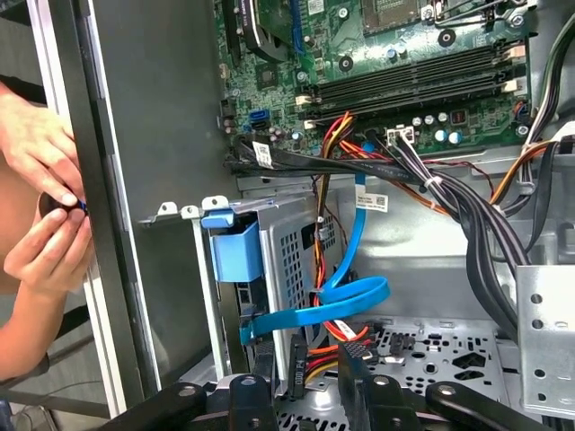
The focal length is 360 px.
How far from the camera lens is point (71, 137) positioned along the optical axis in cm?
43.7

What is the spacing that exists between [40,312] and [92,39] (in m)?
0.48

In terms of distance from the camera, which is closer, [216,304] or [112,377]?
[216,304]

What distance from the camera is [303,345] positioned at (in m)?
0.16

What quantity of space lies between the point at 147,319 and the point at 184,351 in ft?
0.17

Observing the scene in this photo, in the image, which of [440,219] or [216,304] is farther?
[440,219]

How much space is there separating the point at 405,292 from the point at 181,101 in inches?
9.70

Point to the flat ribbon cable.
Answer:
(355,296)

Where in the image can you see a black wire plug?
(298, 357)

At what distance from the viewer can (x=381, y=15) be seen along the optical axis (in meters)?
0.27

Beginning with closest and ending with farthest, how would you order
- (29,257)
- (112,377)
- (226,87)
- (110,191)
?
(110,191)
(226,87)
(29,257)
(112,377)

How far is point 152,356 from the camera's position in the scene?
0.22 m

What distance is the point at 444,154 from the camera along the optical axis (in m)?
0.27

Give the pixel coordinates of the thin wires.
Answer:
(325, 353)

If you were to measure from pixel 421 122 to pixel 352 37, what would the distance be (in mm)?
89

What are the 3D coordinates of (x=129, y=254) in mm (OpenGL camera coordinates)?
(-92, -21, -210)

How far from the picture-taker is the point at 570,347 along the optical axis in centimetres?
13.0

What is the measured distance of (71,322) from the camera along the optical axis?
2.924 feet

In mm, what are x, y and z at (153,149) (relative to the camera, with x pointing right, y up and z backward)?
(-89, 47, -240)

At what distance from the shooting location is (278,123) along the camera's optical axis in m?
0.32
